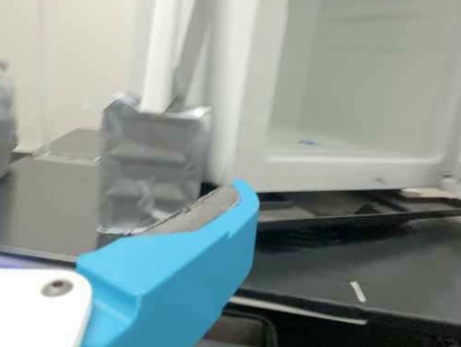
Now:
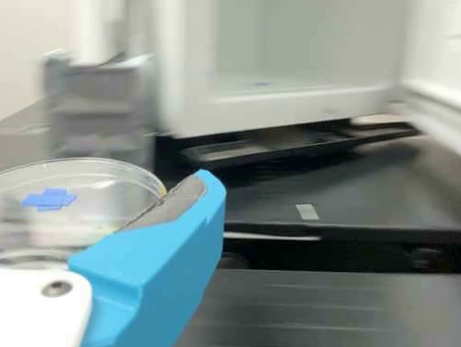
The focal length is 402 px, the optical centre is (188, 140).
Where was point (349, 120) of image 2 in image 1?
[399, 191]
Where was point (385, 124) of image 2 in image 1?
[434, 199]
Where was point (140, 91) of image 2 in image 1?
[197, 143]
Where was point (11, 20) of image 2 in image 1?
[62, 46]
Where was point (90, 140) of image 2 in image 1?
[140, 185]
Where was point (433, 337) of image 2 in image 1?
out of view
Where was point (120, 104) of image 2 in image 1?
[175, 153]
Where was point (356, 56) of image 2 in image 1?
[409, 125]
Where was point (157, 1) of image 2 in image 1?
[221, 56]
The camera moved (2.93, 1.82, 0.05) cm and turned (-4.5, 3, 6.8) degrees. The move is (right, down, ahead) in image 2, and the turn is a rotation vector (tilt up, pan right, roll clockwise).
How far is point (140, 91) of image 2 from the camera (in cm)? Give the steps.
Same point in image 1: (197, 143)
Lens distortion: small
With the camera's turn undone = (197, 143) rotated by (4.5, -3, -6.8) degrees = (174, 112)
Parallax in x = 174 - 140 = 34 px
Pixels from centre = 174 - 188 = -14 px
Depth = (focal length * move right - pixels from centre * move ahead) / parallax = (402 * 2.93 - (-14) * 0.05) / 34 = (1177.86 - (-0.7)) / 34 = 1178.56 / 34 = 34.7 cm
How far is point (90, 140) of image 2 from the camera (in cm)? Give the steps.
Same point in image 1: (140, 185)
Lens distortion: small
With the camera's turn undone = (140, 185) rotated by (4.5, -3, -6.8) degrees = (123, 160)
Parallax in x = 123 - 90 = 33 px
Pixels from centre = 123 - 188 = -65 px
Depth = (focal length * move right - pixels from centre * move ahead) / parallax = (402 * 2.93 - (-65) * 0.05) / 33 = (1177.86 - (-3.25)) / 33 = 1181.11 / 33 = 35.8 cm
